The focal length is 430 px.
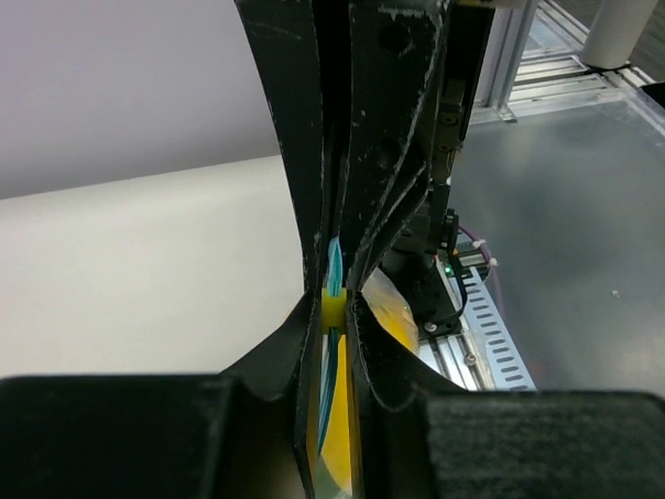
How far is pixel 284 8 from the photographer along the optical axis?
0.341ft

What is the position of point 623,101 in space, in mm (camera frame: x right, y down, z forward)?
(502, -255, 734)

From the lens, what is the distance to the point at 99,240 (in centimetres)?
58.3

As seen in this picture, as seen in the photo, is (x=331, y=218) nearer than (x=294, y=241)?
Yes

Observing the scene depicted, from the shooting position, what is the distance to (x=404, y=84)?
0.362ft

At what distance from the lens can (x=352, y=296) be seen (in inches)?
5.40

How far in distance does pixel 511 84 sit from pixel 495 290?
396 mm

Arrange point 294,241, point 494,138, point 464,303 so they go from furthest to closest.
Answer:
point 494,138, point 294,241, point 464,303

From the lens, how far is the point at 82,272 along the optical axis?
0.55 m

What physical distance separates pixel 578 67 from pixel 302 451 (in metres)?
0.96

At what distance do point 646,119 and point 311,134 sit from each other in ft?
2.62

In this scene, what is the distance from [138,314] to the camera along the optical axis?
0.51m

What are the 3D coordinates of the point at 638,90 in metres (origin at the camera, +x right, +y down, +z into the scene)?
(0.538, -0.279, 0.750)

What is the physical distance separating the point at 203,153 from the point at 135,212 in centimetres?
15.0

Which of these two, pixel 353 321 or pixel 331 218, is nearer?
pixel 353 321

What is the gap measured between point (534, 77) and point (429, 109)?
2.589ft

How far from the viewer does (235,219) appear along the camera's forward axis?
59.8 cm

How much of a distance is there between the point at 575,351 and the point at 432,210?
229 millimetres

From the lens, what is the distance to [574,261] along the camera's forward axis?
0.53 meters

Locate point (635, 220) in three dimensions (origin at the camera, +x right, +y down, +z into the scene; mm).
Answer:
(402, -38, 566)

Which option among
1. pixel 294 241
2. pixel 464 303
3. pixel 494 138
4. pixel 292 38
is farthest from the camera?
pixel 494 138

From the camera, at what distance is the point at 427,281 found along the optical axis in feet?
1.65

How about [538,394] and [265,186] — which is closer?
[538,394]
